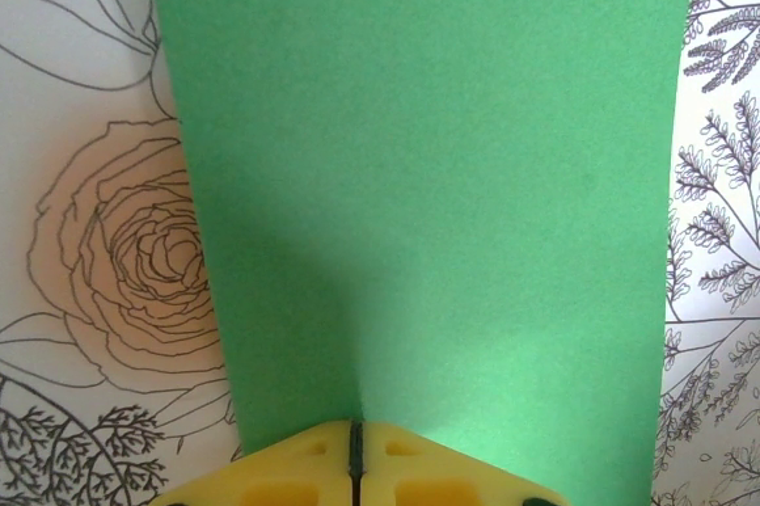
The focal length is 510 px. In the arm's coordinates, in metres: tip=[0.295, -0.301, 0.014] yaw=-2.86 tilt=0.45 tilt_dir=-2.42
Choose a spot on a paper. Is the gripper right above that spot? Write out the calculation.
Paper: pixel (76, 392)
Where the gripper would land: (351, 440)
Error right in the picture ≈ -0.043 m
Error up in the picture ≈ 0.021 m
Picture right, in the arm's axes = (cos(yaw), sin(yaw)) = (cos(-2.86), sin(-2.86)) = (-0.961, -0.278)
Picture up, in the arm's axes = (-sin(yaw), cos(yaw)) = (0.278, -0.961)
Move = error right × picture right + error up × picture up = -0.043 × (-0.961, -0.278) + 0.021 × (0.278, -0.961) = (0.047, -0.008) m
Goal = tip + move = (0.295, -0.301) + (0.047, -0.008) = (0.342, -0.309) m
Length of the move = √(0.047² + (-0.008)²) = 0.048 m
Lined up (within 0.02 m)? 0.048 ≥ 0.02, so no
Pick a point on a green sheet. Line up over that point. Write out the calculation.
Green sheet: pixel (429, 127)
Where the gripper would land: (351, 440)
Error right in the picture ≈ 0.015 m
Error up in the picture ≈ 0.056 m
Picture right, in the arm's axes = (cos(yaw), sin(yaw)) = (cos(-2.86), sin(-2.86)) = (-0.961, -0.278)
Picture up, in the arm's axes = (-sin(yaw), cos(yaw)) = (0.278, -0.961)
Move = error right × picture right + error up × picture up = 0.015 × (-0.961, -0.278) + 0.056 × (0.278, -0.961) = (0.001, -0.058) m
Goal = tip + move = (0.295, -0.301) + (0.001, -0.058) = (0.296, -0.359) m
Length of the move = √(0.001² + (-0.058)²) = 0.058 m
Lined up to begin with (within 0.02 m)? 0.058 ≥ 0.02, so no
